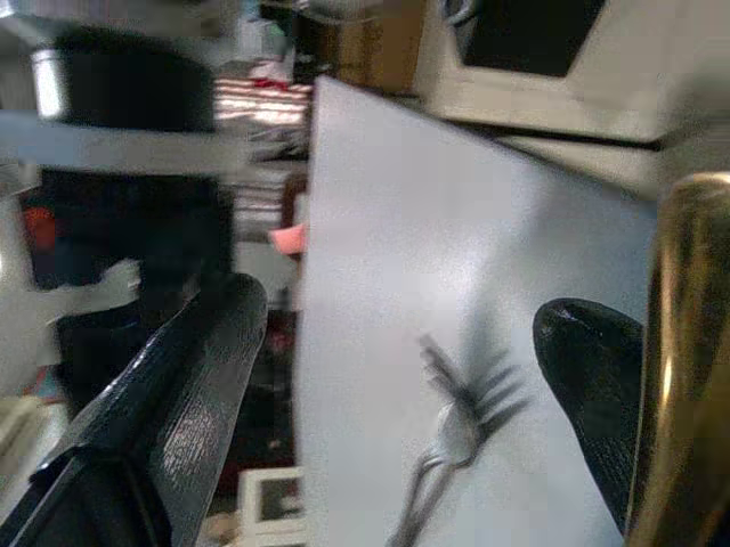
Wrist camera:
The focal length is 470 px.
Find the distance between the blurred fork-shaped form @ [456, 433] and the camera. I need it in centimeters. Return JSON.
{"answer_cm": 18.6}
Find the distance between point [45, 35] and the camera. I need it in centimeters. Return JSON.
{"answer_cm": 11.5}
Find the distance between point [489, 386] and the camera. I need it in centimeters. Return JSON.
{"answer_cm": 17.8}
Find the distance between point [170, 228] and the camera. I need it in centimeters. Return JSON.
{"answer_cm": 13.5}
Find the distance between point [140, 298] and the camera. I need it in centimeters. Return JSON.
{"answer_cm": 13.6}
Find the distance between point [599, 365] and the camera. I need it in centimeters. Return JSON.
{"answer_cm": 8.0}
